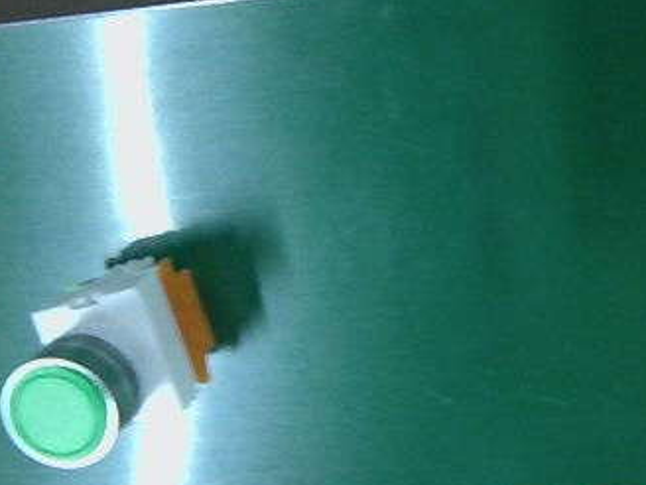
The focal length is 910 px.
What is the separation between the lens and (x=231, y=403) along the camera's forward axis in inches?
10.58

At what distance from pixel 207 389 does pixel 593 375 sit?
10.9 centimetres

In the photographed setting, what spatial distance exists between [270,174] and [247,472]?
0.089m

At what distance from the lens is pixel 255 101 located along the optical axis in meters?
0.244

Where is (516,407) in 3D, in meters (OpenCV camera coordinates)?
(0.054, 0.046, 0.252)

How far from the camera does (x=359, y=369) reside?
0.258 meters

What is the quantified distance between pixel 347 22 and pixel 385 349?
0.295 feet

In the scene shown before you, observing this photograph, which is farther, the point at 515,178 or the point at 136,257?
the point at 136,257

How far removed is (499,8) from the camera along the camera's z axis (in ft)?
0.735

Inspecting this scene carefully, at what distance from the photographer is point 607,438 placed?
249 millimetres

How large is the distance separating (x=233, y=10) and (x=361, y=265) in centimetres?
7.5

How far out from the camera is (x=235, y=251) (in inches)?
10.10

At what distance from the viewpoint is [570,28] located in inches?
8.73

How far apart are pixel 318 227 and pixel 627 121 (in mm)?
87

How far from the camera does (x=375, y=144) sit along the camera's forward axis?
9.47 inches

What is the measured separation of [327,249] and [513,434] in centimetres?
7.4

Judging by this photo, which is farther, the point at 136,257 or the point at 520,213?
the point at 136,257

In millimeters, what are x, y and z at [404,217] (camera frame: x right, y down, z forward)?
(22, -7, 244)

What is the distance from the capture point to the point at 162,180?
0.837ft

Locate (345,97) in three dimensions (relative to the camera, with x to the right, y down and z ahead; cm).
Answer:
(0.6, -3.8, 23.9)
